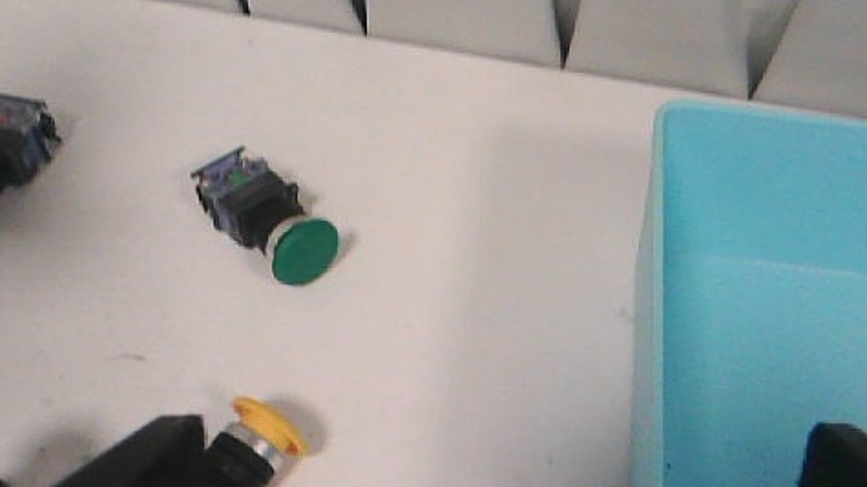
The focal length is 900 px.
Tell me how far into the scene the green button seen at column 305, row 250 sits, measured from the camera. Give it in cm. Maybe 44.1 cm.
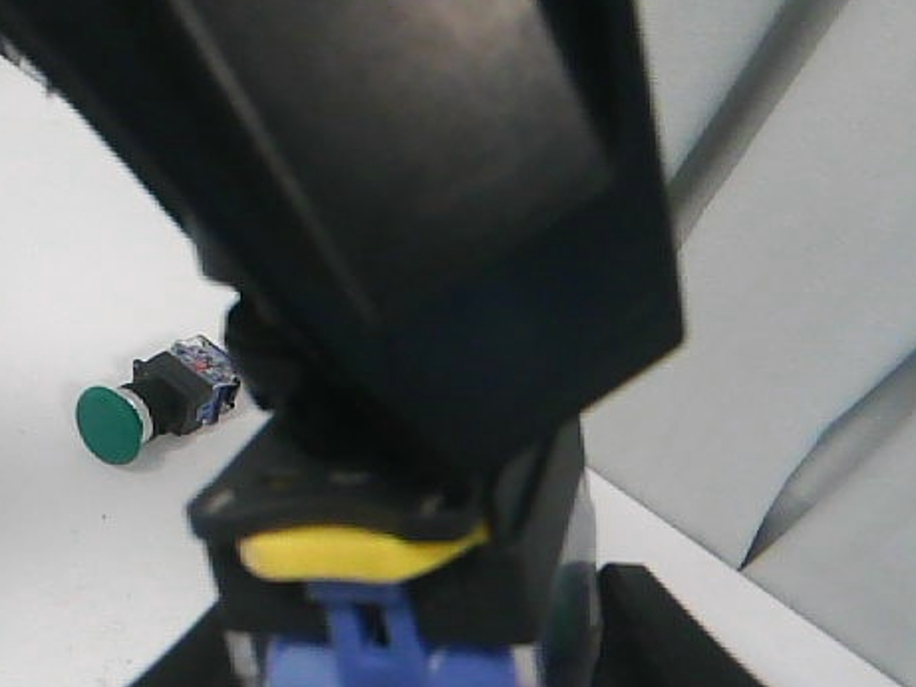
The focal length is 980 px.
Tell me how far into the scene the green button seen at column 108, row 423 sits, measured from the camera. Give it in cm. Maybe 44.9 cm.
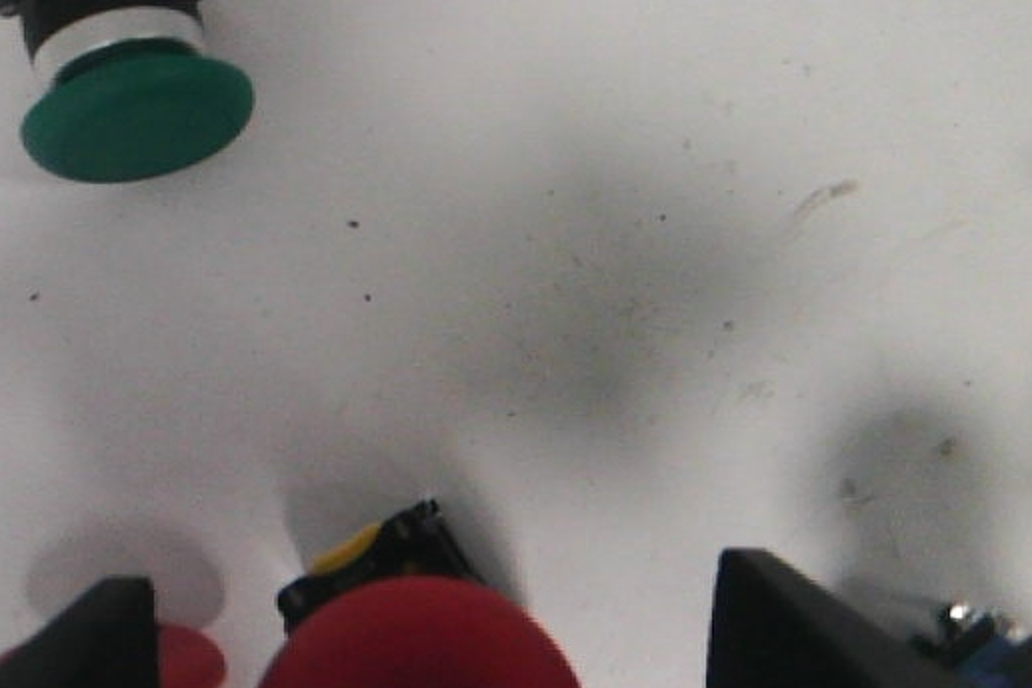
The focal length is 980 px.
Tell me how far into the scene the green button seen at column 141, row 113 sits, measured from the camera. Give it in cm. Maybe 17.1 cm.
